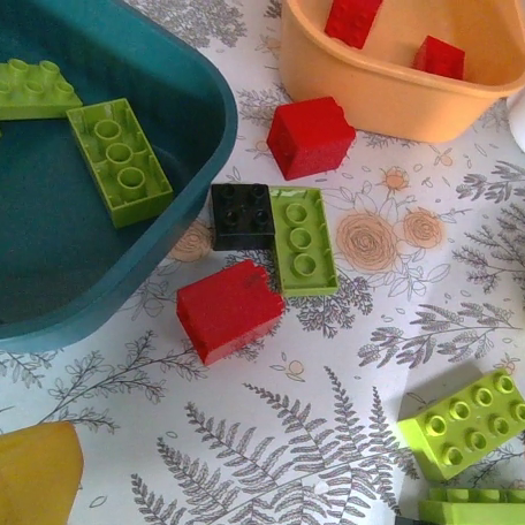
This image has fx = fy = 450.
- How far the fingers are from the lime brick located at (468, 425) (millimeters)?
- 158 millimetres
- How far must I push the gripper forward so the fingertips line up with the orange tub located at (390, 98) (millimeters)?
- 217 millimetres
- how much do we shift the wrist sideways to center the fingers on the orange tub located at (390, 98)
[millimeters]
- Right by 55 millimetres
- Give the lateral move that would center the gripper on the teal tub located at (28, 265). [millimeters]
- Left by 131 millimetres
- How far must I push the gripper forward so the fingertips line up with the teal tub located at (28, 265) (millimeters)?
- 127 millimetres
